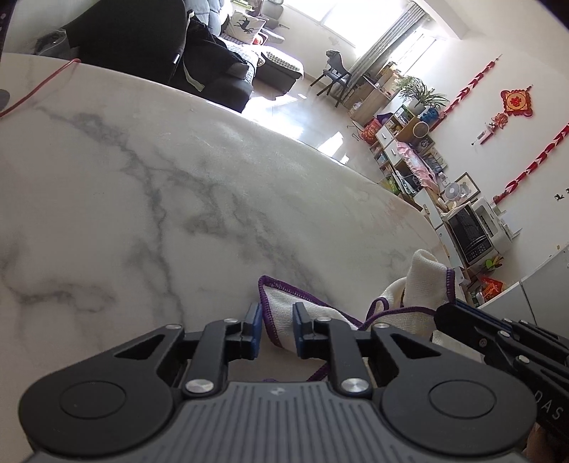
### Of the point at (340, 365) and the microwave located at (469, 232), which one is farther from the camera?
the microwave located at (469, 232)

### Given 10 centimetres, is the point at (179, 282) nearer the camera than that? (Y/N)
N

### hey which is further back, the point at (291, 150) or the point at (368, 60)
the point at (368, 60)

### please estimate depth for the point at (362, 251)
No need to be exact. Write numbers in words.
twenty-nine centimetres

### How far does the point at (385, 130) lie from the point of view of this shot? No need to be exact. Write numbers in words.
three hundred seven centimetres

### depth of the point at (484, 123)
No need to be exact. Write numbers in words.
one hundred ninety-three centimetres

